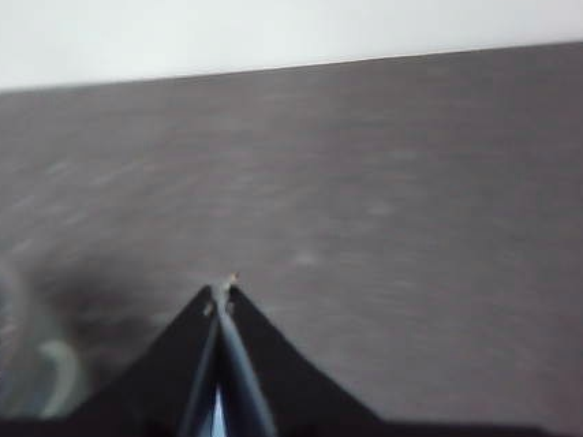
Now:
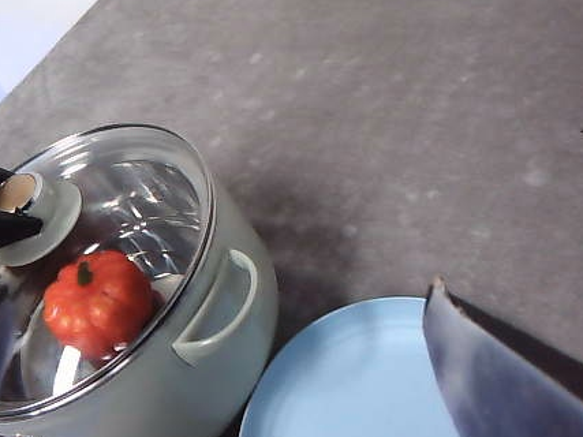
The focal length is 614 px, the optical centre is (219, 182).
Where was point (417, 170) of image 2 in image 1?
[212, 259]
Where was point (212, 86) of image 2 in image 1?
[14, 195]
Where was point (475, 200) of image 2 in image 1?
[261, 280]
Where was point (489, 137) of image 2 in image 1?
[268, 227]
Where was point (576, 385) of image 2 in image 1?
on the gripper
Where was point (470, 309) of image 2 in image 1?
on the gripper
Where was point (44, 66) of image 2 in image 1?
out of view
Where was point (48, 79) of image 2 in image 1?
out of view
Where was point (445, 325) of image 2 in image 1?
moved
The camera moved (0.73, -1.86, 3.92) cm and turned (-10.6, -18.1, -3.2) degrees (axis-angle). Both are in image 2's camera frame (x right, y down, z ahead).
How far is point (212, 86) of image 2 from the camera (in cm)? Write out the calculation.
Match in image 1: (14, 195)
Lens distortion: small
Without the rotation = (14, 195) rotated by (10.6, 18.1, 3.2) degrees = (217, 76)
Disparity in y = 76 - 86 = -10 px
Pixels from centre = 76 - 182 = -106 px
Depth = (focal length × move down - pixels from centre × move ahead) / disparity = (614 × (-1.86) - (-106) × 3.92) / (-10) = (-1142.04 - (-415.52)) / (-10) = -726.52 / (-10) = 72.7 cm
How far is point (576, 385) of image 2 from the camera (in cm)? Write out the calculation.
Match in image 1: it moves with the camera, so can't triangulate
Depth ≈ 8.9 cm
